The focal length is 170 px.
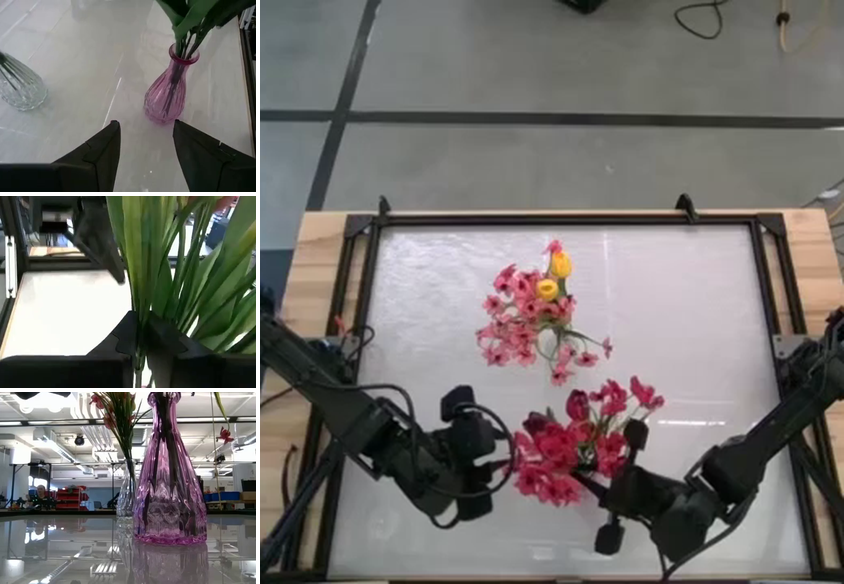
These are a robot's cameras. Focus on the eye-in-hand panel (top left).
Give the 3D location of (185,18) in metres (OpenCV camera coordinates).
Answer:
(0.047, -0.063, 0.139)

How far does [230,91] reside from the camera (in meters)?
0.350

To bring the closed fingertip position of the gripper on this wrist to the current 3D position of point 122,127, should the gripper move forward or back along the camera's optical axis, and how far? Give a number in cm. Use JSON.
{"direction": "forward", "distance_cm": 19.5}

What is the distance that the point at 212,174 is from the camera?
0.207 ft

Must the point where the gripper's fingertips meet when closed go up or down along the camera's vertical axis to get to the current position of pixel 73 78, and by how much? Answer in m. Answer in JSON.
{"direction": "up", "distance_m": 0.056}

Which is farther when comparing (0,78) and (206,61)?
(206,61)

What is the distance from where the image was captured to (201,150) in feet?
0.228

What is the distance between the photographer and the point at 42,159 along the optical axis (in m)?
0.275

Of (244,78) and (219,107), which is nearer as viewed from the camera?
(219,107)

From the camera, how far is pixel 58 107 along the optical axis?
32.3cm

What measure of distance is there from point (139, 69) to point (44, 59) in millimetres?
208

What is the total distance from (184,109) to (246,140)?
4.66 inches

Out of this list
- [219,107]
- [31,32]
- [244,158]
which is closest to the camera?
[244,158]

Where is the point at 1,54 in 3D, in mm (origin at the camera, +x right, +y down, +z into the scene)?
(-178, -58, 246)

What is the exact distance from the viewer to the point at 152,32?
43.7 centimetres

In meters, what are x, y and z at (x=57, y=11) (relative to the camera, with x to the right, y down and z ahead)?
(-0.190, -0.230, 0.471)

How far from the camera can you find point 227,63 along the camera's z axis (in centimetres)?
39.0

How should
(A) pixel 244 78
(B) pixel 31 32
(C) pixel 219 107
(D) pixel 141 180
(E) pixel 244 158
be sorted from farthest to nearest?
(B) pixel 31 32 → (A) pixel 244 78 → (C) pixel 219 107 → (D) pixel 141 180 → (E) pixel 244 158

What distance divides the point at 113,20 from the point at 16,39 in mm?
239

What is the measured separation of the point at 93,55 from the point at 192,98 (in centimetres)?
23.3

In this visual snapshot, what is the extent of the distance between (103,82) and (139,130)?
0.123 m

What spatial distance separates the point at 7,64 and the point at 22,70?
0.079 feet

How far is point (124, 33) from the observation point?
1.418 ft

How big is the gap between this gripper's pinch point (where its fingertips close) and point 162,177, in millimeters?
193

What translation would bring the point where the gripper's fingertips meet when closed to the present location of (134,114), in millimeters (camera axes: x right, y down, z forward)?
(0, 14, 209)

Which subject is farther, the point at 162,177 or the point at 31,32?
the point at 31,32

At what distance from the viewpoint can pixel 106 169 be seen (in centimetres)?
7.1
